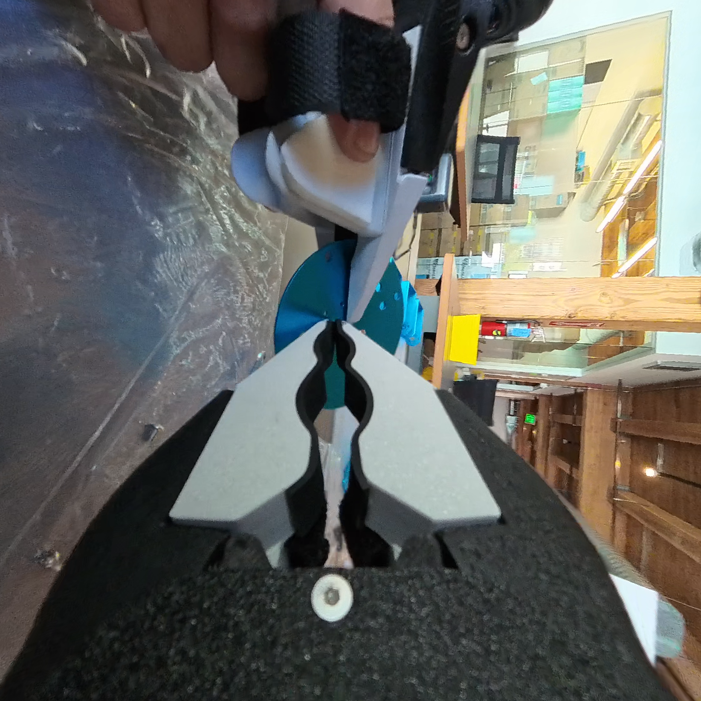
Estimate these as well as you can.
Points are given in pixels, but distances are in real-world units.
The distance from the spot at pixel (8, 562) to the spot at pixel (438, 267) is 450.0 centimeters.
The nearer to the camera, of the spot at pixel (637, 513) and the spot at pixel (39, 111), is the spot at pixel (39, 111).
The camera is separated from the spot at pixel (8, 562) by 9.6 centimeters.
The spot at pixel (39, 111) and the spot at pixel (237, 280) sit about 9.7 centimeters from each other.
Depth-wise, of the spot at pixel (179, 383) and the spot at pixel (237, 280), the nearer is the spot at pixel (179, 383).
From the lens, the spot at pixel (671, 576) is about 457.3 centimeters away.
